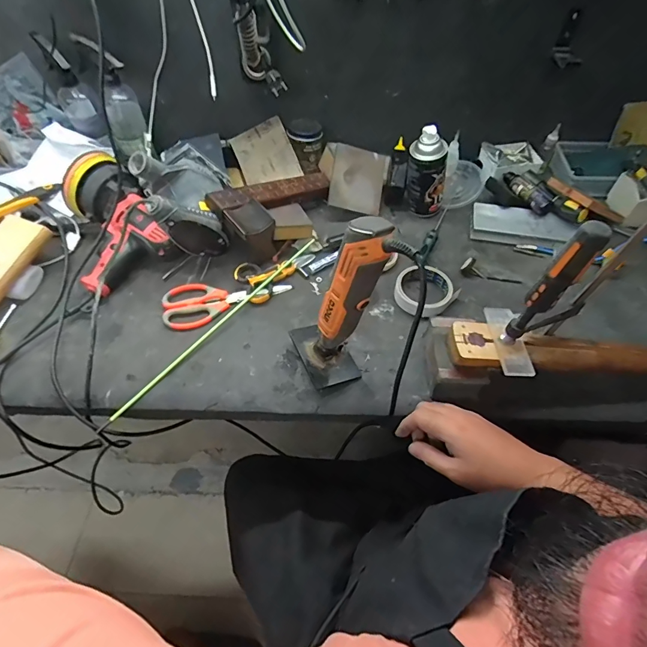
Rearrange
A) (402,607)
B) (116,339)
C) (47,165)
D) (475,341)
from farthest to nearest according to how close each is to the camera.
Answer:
(47,165) → (116,339) → (475,341) → (402,607)

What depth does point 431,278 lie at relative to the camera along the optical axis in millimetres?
664

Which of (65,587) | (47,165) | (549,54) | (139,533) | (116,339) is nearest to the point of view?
(65,587)

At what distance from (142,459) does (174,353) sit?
0.791 meters

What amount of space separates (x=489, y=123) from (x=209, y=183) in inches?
30.80

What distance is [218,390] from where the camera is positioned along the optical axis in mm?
560

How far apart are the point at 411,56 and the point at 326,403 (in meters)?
0.697

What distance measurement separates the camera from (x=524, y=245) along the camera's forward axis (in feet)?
2.273

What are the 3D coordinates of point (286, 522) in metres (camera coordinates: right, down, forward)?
(-0.057, 0.306, 0.609)

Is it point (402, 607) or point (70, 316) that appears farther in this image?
point (70, 316)

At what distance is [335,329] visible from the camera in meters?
0.495

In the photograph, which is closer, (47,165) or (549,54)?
(549,54)

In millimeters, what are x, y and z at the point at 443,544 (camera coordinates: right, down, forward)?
(88, 163, 291)

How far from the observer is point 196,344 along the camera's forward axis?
0.601 metres

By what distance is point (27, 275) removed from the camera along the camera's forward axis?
648 mm

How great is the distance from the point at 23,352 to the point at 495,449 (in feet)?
2.180

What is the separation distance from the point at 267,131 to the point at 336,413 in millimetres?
568

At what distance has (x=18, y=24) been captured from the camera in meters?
0.675

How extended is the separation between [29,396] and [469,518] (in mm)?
590

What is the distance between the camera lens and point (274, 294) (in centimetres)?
65.2

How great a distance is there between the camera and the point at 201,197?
2.171 ft

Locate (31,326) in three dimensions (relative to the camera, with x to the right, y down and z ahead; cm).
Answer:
(-45.7, 0.4, 61.9)

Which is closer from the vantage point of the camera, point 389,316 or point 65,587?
point 65,587
